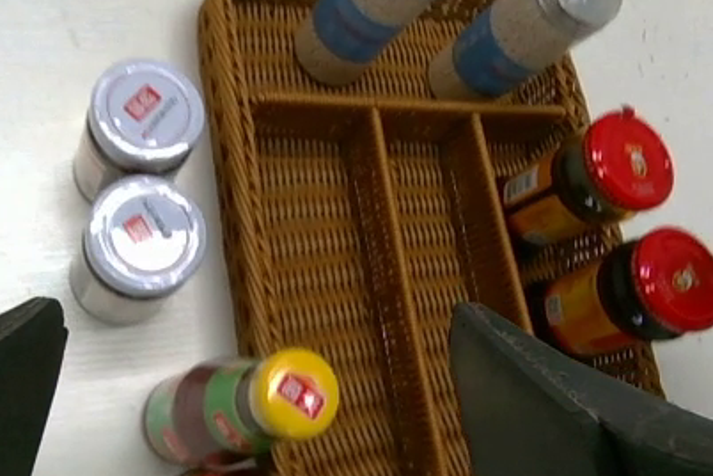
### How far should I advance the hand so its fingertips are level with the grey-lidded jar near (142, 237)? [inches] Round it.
Approx. 6 inches.

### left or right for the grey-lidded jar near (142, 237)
Left, I think.

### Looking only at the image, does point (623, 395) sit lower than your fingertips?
Yes.

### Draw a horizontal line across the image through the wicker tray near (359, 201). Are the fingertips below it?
Yes.

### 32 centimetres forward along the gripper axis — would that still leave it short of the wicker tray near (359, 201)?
No.

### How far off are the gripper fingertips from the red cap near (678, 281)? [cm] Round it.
35 centimetres.

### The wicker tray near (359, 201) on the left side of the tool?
No.

